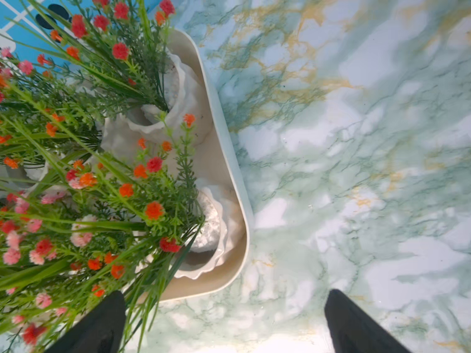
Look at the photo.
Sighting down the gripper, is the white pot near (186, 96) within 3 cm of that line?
nope
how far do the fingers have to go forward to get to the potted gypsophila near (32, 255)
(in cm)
3.4 cm
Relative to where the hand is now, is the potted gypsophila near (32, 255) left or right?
left
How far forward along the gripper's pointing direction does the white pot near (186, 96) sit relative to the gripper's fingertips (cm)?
16.1 cm
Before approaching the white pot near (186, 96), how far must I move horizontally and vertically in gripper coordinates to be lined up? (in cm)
left 3.5 cm and up 6.7 cm
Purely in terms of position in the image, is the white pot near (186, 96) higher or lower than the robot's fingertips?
higher
